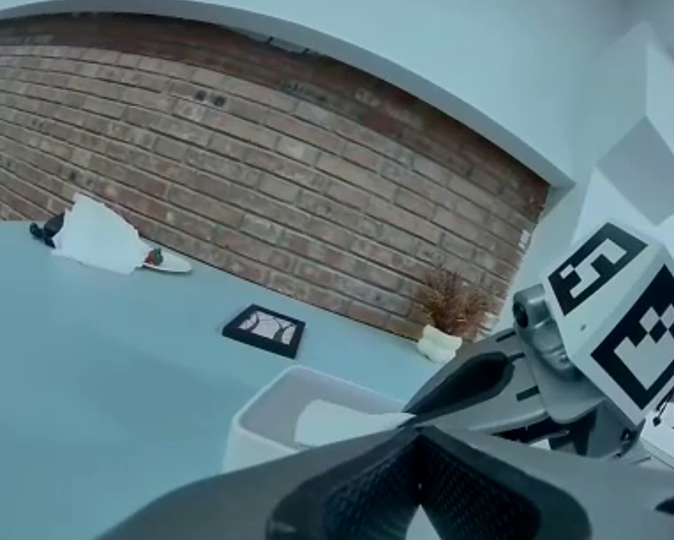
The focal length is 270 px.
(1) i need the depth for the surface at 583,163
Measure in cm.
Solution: Maybe 58.8 cm.
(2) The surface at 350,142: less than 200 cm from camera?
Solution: yes
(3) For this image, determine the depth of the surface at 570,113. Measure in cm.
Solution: About 58.4 cm.
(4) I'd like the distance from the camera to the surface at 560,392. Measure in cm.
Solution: Estimated at 9.0 cm.
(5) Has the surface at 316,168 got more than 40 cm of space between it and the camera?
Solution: yes
